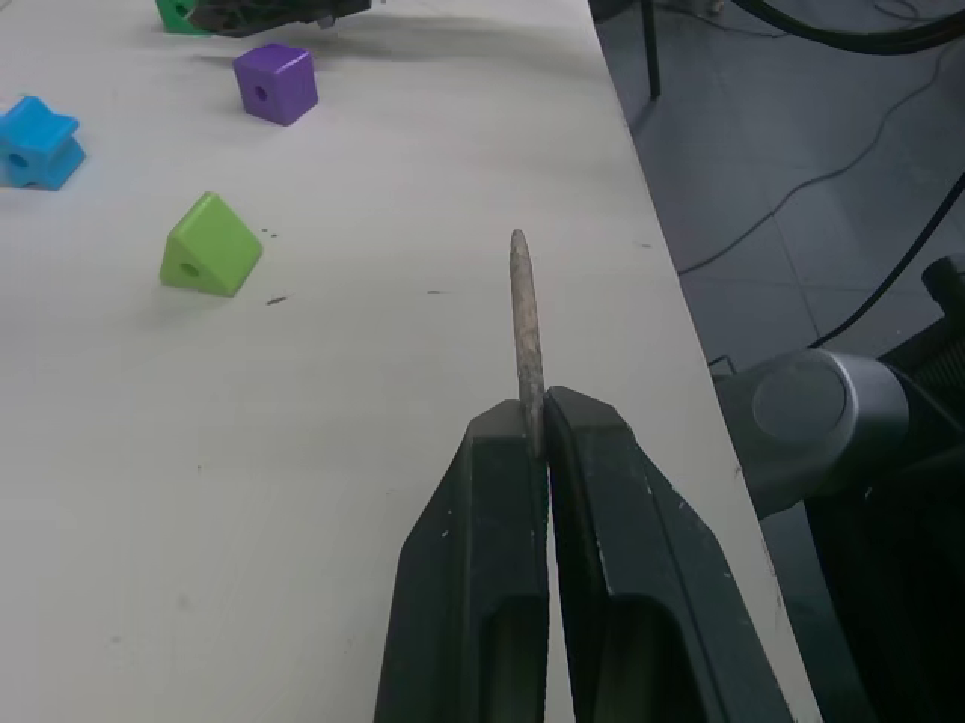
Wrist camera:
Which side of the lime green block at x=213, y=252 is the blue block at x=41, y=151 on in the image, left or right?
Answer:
left
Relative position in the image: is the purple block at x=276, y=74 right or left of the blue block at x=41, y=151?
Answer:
right
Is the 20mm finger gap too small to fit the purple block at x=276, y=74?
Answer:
Yes
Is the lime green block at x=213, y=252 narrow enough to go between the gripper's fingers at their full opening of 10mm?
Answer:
No
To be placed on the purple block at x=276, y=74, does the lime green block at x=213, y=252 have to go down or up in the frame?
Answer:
up
